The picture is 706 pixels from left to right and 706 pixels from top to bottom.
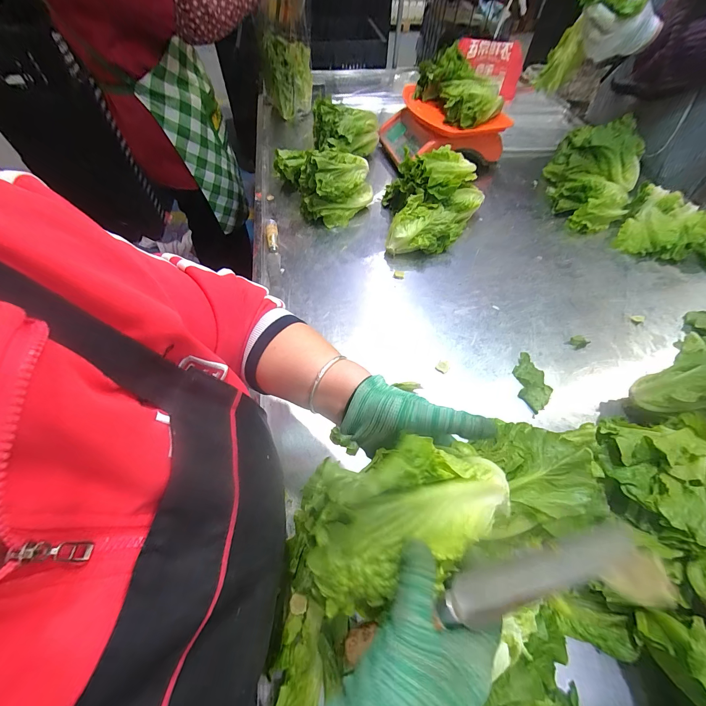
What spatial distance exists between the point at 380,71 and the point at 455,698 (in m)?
1.68

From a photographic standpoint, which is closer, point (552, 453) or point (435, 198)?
point (552, 453)

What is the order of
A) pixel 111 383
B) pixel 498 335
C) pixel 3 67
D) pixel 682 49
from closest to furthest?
1. pixel 111 383
2. pixel 498 335
3. pixel 682 49
4. pixel 3 67

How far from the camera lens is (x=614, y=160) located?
0.80 metres

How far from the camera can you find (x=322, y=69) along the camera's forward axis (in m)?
1.21

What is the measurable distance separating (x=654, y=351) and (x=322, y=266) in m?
0.66

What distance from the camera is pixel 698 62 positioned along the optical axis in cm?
65.5

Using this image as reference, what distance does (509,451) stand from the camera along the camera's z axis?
0.38 metres

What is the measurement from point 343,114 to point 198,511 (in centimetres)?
96.1

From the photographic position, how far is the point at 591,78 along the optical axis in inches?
68.44

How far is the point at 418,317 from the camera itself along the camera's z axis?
0.60 m

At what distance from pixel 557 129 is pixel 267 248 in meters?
1.14

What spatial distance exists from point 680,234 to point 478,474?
0.85 metres

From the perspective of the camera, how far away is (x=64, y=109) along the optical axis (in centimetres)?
130.6

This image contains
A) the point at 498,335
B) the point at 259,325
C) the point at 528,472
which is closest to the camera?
the point at 259,325

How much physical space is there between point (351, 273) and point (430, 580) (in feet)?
1.84

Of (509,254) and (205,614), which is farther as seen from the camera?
(509,254)

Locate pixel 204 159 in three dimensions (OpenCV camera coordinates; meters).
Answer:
(-0.449, -0.586, 0.936)

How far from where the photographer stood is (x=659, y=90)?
73.5cm

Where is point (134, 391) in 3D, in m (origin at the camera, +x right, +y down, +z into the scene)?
(-0.133, 0.023, 0.188)

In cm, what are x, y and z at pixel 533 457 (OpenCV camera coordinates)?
(21.3, 12.3, 36.4)

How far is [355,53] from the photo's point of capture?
1286 mm
